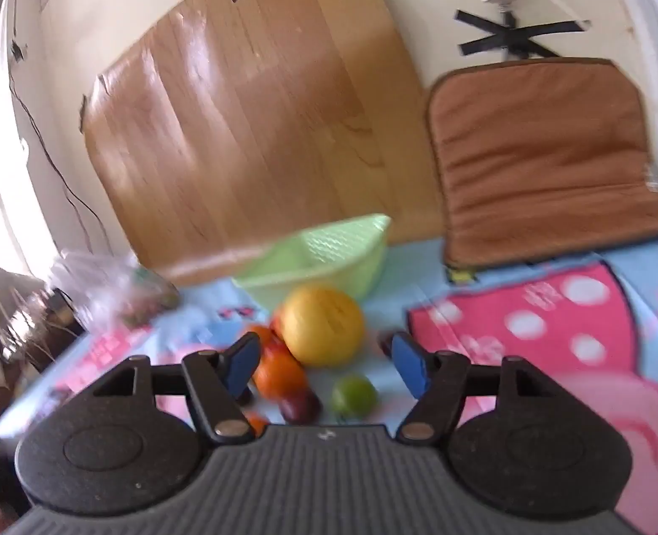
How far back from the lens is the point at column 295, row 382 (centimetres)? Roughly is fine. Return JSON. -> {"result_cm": 23}
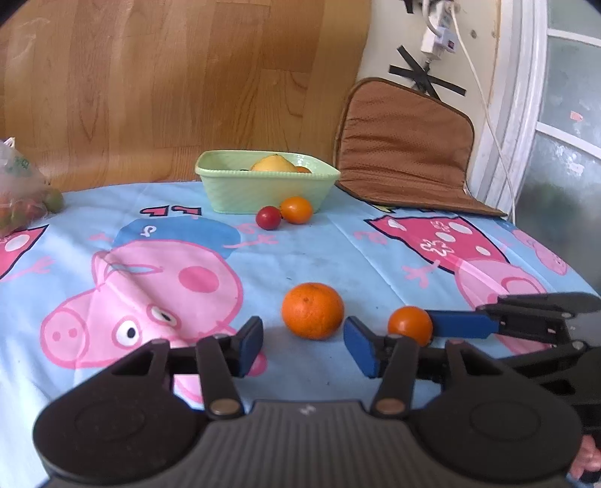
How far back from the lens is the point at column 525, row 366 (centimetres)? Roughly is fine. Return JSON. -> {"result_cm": 8}
